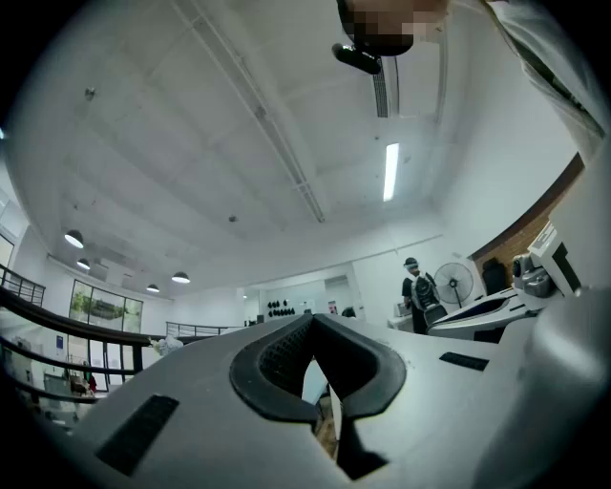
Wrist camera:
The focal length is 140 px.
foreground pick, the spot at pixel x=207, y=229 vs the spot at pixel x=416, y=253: The spot at pixel x=416, y=253
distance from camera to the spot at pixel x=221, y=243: 4.4 metres
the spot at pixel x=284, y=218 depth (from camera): 3.9 metres
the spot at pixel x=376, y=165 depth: 2.5 metres
